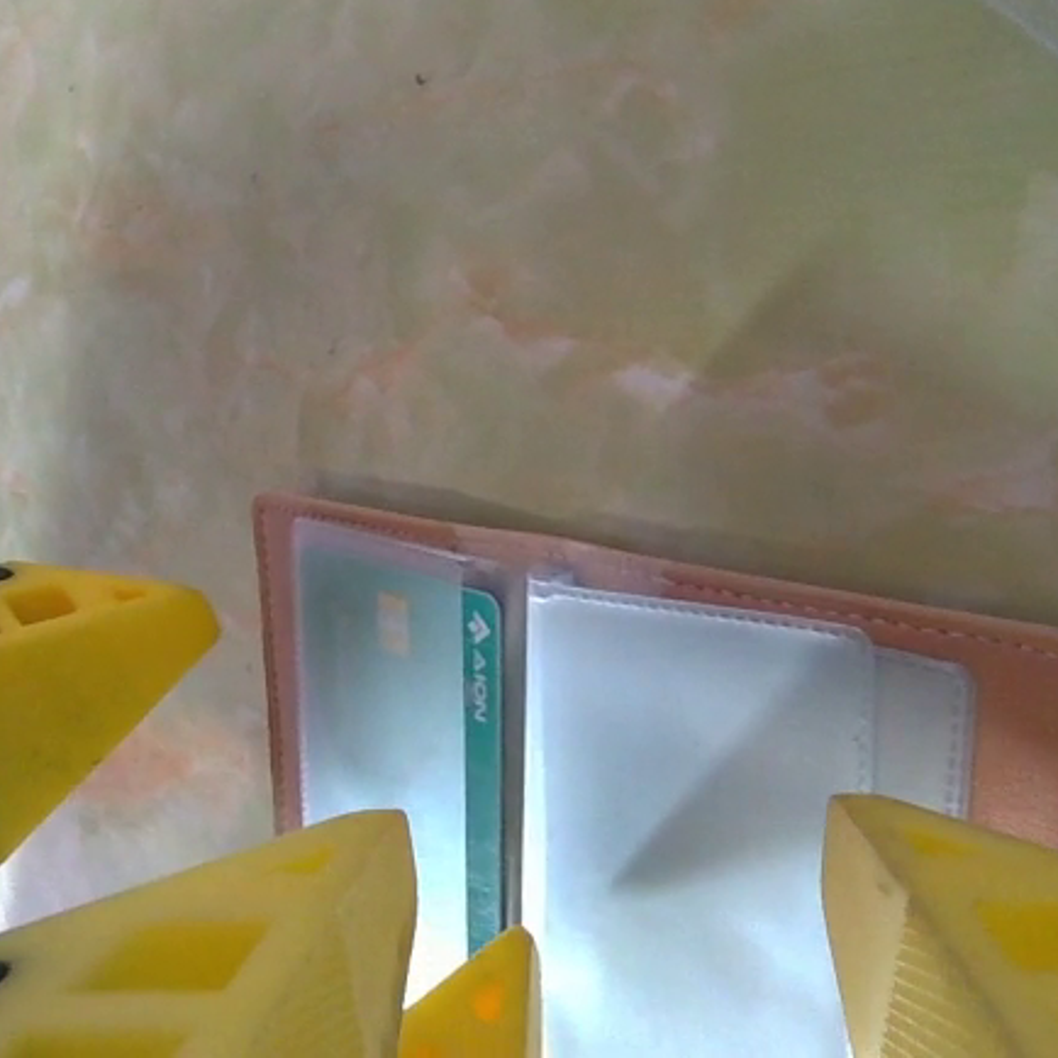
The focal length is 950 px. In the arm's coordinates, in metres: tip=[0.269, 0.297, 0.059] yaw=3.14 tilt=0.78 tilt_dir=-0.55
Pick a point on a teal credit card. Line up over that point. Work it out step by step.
Teal credit card: pixel (481, 608)
Spot straight below the gripper: (826, 728)
Gap right in the picture ≈ -0.057 m
Gap up in the picture ≈ 0.011 m
Picture right, in the arm's axes = (cos(yaw), sin(yaw)) = (cos(3.14), sin(3.14)) = (-1.000, 0.002)
Picture up, in the arm's axes = (-sin(yaw), cos(yaw)) = (-0.002, -1.000)
Move = gap right · picture right + gap up · picture up = -0.057 · (-1.000, 0.002) + 0.011 · (-0.002, -1.000) = (0.057, -0.011) m
New position = tip + move = (0.269, 0.297) + (0.057, -0.011) = (0.326, 0.286) m
Distance to move = √(0.057² + (-0.011)²) = 0.058 m
Already lined up (within 0.02 m)? 0.058 ≥ 0.02, so no
